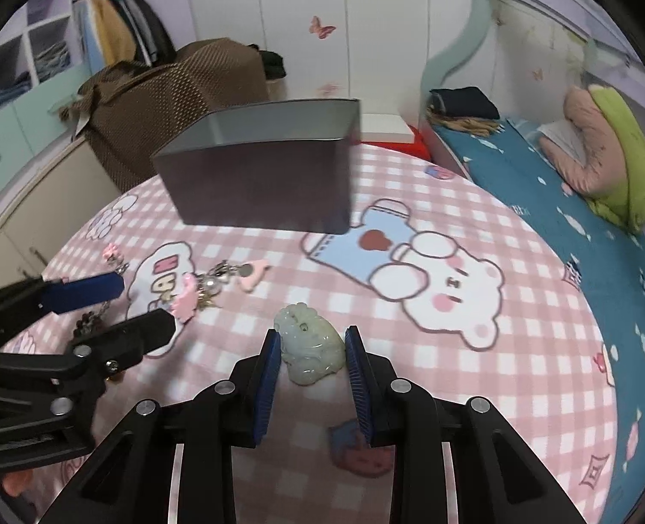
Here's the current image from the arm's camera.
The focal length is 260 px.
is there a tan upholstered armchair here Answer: no
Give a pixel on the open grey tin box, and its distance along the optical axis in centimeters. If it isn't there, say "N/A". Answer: (267,169), 15.0 cm
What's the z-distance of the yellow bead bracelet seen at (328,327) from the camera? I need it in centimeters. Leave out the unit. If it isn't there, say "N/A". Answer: N/A
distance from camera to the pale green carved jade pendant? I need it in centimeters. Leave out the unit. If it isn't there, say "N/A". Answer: 12.0
